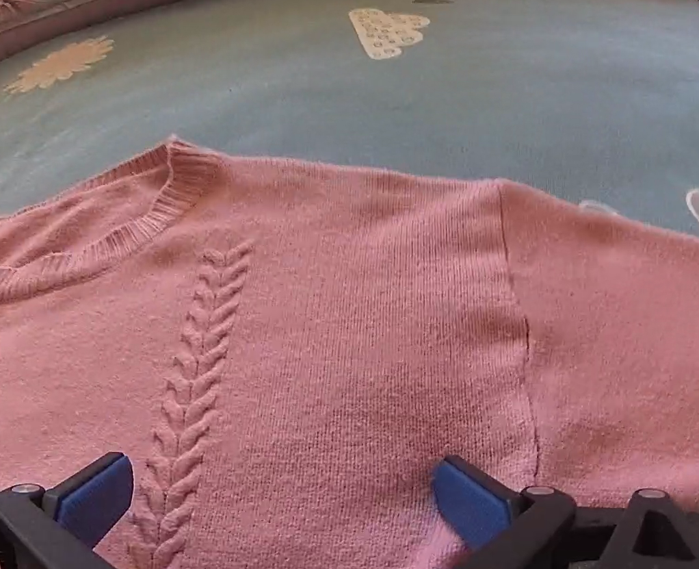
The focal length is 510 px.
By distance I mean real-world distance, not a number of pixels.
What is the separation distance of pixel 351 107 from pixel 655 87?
0.801ft

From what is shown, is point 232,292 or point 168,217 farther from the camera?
point 168,217

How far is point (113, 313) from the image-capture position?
207 millimetres

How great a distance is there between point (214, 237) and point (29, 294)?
10.4 centimetres

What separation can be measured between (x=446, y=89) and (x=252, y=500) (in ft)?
0.931

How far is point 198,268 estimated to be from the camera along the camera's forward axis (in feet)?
0.716

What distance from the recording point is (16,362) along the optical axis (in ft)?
0.640

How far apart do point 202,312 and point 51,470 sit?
8.8 cm

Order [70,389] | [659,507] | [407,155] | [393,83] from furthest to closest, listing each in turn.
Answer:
[393,83], [407,155], [70,389], [659,507]

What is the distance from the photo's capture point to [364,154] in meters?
0.275

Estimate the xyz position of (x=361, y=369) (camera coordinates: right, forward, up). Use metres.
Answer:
(0.004, 0.170, -0.028)

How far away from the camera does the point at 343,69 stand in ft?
1.172

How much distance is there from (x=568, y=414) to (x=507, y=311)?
0.045 meters

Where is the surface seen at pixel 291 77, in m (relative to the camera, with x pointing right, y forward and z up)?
(-0.039, 0.357, 0.155)

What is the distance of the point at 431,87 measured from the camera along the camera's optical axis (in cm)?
32.5

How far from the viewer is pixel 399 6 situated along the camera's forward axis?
0.459m

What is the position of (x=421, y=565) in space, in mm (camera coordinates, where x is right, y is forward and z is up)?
(21, 120, -74)

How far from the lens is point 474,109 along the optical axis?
11.87 inches

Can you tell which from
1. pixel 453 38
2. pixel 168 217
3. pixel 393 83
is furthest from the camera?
pixel 453 38

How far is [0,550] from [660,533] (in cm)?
12.3

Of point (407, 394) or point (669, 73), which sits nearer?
point (407, 394)

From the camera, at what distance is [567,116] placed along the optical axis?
0.294 meters

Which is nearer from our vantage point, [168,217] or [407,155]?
[168,217]
